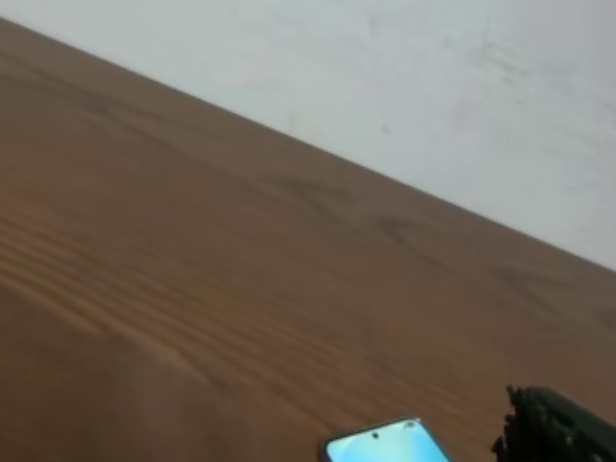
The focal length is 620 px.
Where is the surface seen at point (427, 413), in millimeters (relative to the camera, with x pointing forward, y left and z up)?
(372, -67, -106)

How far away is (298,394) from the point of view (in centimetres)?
34.2

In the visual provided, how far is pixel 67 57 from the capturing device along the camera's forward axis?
57.4 centimetres

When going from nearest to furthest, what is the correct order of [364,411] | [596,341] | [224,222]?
1. [364,411]
2. [224,222]
3. [596,341]

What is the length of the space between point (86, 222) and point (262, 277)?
12.1cm

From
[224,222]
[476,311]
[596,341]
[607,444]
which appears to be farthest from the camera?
[596,341]

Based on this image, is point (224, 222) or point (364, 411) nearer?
point (364, 411)

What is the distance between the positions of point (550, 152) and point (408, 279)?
222 mm

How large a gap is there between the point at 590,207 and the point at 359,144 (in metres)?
0.229

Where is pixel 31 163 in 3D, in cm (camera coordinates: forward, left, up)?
(41.3, 19.5, 4.7)

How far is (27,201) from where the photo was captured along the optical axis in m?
0.379

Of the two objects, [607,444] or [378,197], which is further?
[378,197]

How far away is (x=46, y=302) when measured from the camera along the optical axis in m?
0.319

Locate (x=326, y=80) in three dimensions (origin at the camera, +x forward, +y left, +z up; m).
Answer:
(0.595, -0.017, 0.145)

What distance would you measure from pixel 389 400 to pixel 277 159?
270mm

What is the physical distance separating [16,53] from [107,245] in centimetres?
28.0

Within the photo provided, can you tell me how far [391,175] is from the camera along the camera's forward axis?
63.3 cm

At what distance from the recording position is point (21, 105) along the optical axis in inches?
18.60

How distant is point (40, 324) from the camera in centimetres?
30.6

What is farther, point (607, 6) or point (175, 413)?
point (607, 6)

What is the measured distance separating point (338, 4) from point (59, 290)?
1.220ft

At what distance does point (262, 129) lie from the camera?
23.94 inches

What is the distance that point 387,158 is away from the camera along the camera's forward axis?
626mm
